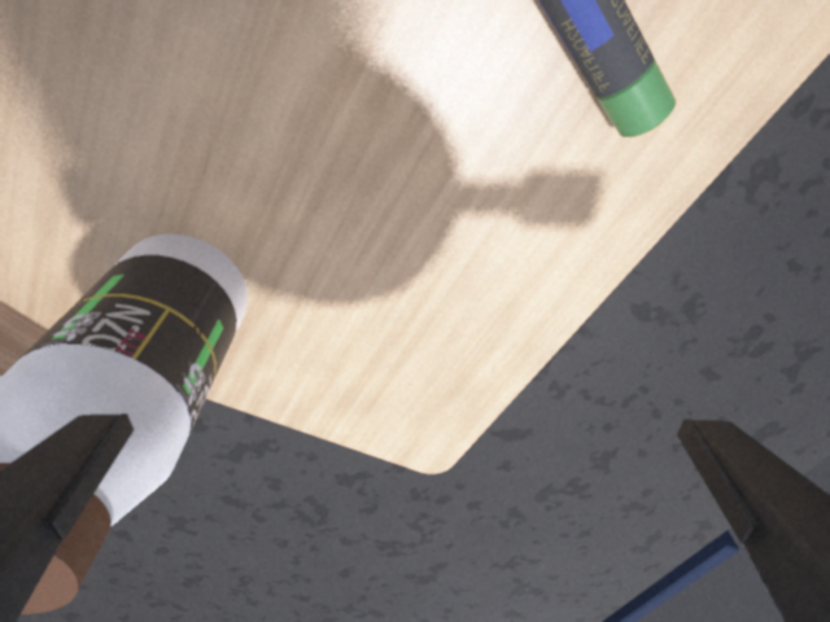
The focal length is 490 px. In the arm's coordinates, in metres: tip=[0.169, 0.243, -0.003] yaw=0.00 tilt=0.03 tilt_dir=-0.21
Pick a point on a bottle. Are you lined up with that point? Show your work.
Bottle: pixel (132, 367)
Going straight down, the gripper lands at: (402, 226)
Offset right in the picture ≈ -0.063 m
Offset up in the picture ≈ -0.007 m
Picture right, in the arm's axes = (cos(yaw), sin(yaw)) = (cos(0.00), sin(0.00)) = (1.000, 0.000)
Picture up, in the arm's axes = (-sin(yaw), cos(yaw)) = (0.000, 1.000)
Move = offset right × picture right + offset up × picture up = -0.063 × (1.000, 0.000) + (-0.007) × (0.000, 1.000) = (-0.063, -0.007) m
New position = tip + move = (0.169, 0.243) + (-0.063, -0.007) = (0.106, 0.236) m
Length of the move = √((-0.063)² + (-0.007)²) = 0.063 m
Lined up (within 0.02 m)? 0.063 ≥ 0.02, so no
